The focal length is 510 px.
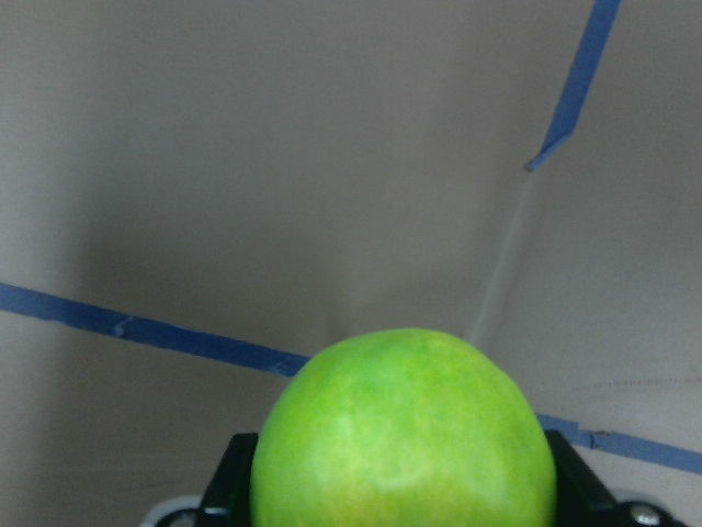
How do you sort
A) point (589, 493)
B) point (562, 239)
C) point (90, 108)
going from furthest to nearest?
point (562, 239)
point (90, 108)
point (589, 493)

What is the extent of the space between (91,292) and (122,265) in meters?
0.01

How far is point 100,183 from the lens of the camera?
18.2cm

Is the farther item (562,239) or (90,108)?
(562,239)

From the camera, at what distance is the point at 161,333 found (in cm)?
19.3

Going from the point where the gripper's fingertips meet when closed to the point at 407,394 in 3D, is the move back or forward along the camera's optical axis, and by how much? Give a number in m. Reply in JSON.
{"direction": "back", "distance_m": 0.020}

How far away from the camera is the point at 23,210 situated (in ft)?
0.59

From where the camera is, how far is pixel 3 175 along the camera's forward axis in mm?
178

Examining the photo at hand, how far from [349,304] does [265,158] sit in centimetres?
6.3

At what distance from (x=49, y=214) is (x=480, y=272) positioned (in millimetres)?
162

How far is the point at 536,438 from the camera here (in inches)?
5.38

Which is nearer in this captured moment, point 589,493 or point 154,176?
point 589,493

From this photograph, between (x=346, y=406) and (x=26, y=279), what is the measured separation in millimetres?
131

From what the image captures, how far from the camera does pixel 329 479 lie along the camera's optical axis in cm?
12.8

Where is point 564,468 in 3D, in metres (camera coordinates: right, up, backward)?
(0.050, -0.049, -0.122)

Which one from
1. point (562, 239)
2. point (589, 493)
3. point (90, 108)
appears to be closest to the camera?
point (589, 493)

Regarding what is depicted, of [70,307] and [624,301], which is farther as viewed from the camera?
[624,301]

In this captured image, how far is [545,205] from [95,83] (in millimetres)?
171

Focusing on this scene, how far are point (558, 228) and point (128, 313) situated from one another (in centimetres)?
16.9

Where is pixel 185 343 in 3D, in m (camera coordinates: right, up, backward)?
(-0.064, -0.030, -0.195)

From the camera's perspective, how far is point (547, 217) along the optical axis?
20.0 cm

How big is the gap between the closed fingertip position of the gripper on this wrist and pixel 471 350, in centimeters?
4.4

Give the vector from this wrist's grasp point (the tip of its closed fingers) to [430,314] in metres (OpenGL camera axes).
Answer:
(0.018, 0.038, -0.042)

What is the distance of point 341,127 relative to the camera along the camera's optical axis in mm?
187

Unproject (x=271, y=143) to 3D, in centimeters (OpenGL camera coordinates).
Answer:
(-3.0, 4.4, -18.5)

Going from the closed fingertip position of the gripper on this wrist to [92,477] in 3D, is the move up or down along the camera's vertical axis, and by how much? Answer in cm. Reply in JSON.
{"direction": "down", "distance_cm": 2.6}

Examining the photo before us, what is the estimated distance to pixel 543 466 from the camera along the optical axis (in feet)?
0.41
